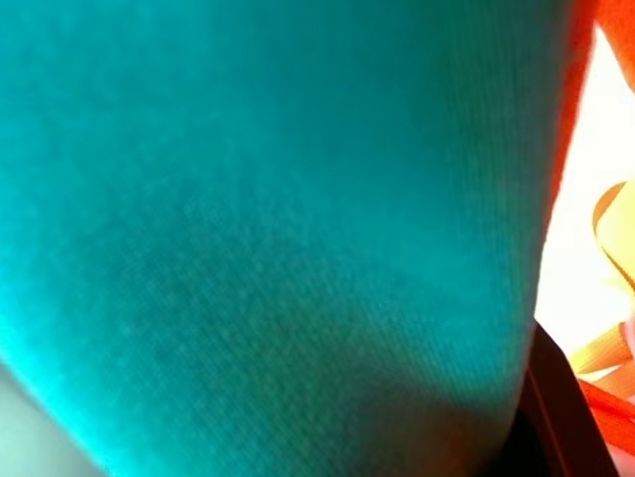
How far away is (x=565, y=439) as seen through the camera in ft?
0.20

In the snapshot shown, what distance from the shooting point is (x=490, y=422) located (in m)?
0.06

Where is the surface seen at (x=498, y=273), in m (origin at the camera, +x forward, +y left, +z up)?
(0.057, -0.020, -0.004)

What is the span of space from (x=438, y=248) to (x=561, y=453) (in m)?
0.03

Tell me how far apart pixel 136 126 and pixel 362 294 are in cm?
2.7

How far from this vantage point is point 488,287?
0.187ft

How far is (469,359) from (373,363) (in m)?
0.01

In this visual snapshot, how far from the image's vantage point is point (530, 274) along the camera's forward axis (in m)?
0.06

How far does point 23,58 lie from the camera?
4.5 cm

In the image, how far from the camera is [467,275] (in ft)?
0.18

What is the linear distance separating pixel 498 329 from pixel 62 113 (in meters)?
0.05

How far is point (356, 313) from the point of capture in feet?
0.18

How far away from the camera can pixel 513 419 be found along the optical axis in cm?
6.3

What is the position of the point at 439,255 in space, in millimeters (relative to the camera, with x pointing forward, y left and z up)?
(56, -13, -2)

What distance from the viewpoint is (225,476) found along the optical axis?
0.184ft

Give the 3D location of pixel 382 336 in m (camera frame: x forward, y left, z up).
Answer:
(0.056, -0.007, -0.010)
